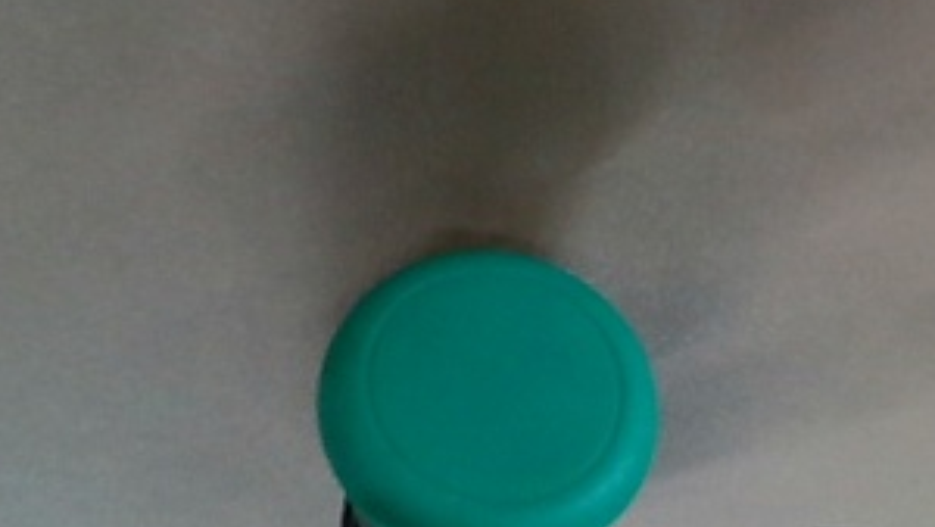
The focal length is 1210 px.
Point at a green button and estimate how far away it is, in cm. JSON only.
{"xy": [490, 410], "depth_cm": 13.0}
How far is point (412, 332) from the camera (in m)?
0.13
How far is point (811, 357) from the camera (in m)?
0.17
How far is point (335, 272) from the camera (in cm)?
15.7
